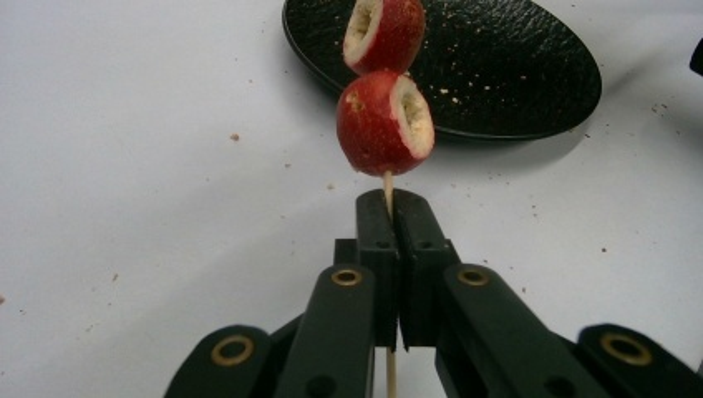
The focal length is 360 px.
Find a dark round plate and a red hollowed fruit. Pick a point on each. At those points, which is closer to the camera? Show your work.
Dark round plate: pixel (506, 75), depth ≈ 23.7 cm
Red hollowed fruit: pixel (383, 120), depth ≈ 8.1 cm
Comparison: 8.1 < 23.7
Closer: red hollowed fruit
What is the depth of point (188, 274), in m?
0.14
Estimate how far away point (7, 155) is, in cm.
15.9
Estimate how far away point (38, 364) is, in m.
0.11
